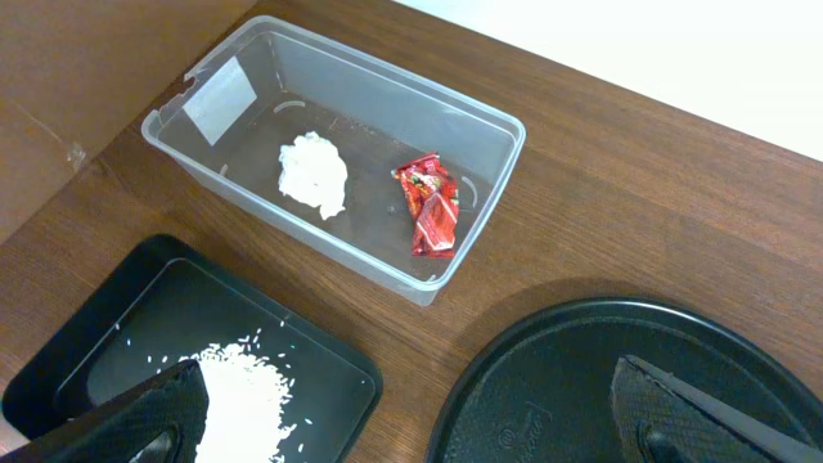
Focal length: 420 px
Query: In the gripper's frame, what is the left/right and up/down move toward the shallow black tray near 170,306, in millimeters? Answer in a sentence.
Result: The in-plane displacement from the gripper axis to the shallow black tray near 170,306 amounts to 234 millimeters left and 168 millimeters down.
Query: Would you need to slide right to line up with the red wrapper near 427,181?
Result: yep
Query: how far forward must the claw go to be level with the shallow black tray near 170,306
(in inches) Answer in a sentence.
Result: Depth-wise, along the approach, the shallow black tray near 170,306 lies in front of the fingers by 10.1 inches.
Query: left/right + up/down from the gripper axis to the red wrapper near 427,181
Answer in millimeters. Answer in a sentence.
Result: The alignment correction needed for the red wrapper near 427,181 in the end effector's frame is 14 millimeters right and 70 millimeters down.
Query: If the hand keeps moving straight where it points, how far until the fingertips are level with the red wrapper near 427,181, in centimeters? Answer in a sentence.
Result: Along the gripper's pointing direction, the red wrapper near 427,181 lies ahead of the fingertips by 33.6 centimeters.
